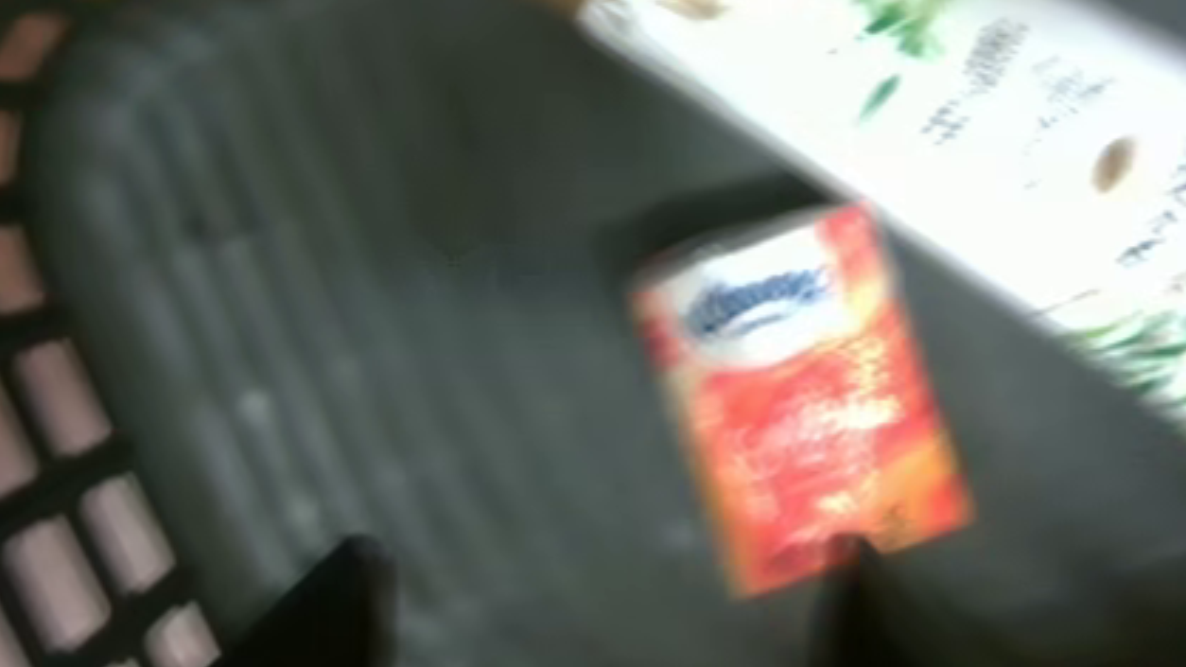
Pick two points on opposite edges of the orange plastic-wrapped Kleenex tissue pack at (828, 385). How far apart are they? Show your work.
Physical span ≈ 5.3 cm
Edge pixels: (684, 436), (917, 355)
Span in the image = √((917 − 684)² + (436 − 355)²) = 247 px
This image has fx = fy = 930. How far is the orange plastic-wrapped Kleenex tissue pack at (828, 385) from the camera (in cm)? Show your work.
Depth = focal length × physical span / span in the image = 930 × 5.3 / 247 = 20.0 cm
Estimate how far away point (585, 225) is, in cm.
22.2
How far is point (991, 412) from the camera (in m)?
0.22
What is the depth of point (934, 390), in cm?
22.0
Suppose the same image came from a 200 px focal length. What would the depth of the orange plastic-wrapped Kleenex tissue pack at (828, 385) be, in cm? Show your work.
Depth = focal length × physical span / span in the image = 200 × 5.3 / 247 = 4.3 cm
